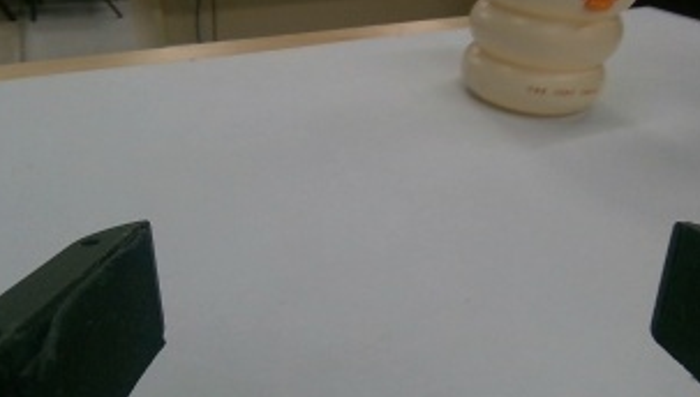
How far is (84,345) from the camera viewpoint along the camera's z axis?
2.61 inches

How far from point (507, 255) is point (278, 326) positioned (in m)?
0.111

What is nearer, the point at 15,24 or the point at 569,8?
the point at 569,8

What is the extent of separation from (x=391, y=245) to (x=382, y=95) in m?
0.175

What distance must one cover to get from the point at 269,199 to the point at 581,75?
0.230m

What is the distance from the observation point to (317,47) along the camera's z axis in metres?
0.460

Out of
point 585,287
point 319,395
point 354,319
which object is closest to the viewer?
point 319,395

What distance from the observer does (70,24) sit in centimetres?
276.6

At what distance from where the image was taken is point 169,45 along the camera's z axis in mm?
1528

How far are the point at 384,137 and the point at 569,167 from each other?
114 mm

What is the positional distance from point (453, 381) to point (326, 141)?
0.181 m

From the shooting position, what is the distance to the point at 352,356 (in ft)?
0.577

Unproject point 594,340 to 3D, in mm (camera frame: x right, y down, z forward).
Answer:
(94, 55, 188)

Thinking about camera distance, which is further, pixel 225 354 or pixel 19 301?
pixel 225 354

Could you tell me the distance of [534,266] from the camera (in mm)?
223

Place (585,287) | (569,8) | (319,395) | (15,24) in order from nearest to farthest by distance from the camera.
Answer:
1. (319,395)
2. (585,287)
3. (569,8)
4. (15,24)

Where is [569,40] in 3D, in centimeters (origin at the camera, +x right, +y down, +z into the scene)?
(13.9, -10.0, 32.1)

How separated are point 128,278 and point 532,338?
0.157 m

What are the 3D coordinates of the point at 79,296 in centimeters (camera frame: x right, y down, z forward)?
(-3.6, 1.3, 6.6)

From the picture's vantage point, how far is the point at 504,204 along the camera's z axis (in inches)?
10.46

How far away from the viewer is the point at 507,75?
0.346 metres

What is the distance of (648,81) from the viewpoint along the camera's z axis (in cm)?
43.5

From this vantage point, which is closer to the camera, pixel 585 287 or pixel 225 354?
pixel 225 354
